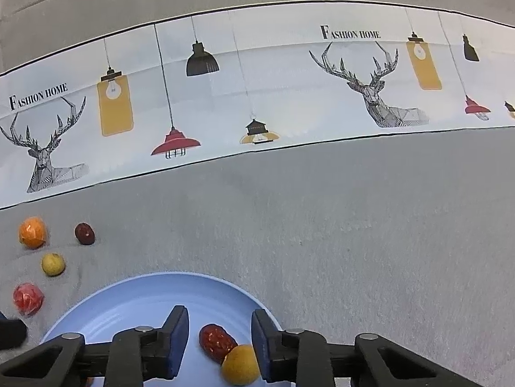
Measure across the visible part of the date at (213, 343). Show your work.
Actual size ≈ 2.1 cm
Opposite edges: (205, 352), (225, 331)
Apparent size = √((225 - 205)² + (352 - 331)²) = 29 px
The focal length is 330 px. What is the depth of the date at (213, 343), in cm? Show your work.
Distance = focal length × actual size / apparent size = 330 × 2.1 / 29 = 23.9 cm
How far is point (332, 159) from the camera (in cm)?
44.0
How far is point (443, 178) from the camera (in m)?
0.366
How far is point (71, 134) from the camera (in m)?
0.560
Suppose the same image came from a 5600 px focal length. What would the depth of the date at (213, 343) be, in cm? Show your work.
Distance = focal length × actual size / apparent size = 5600 × 2.1 / 29 = 405.5 cm
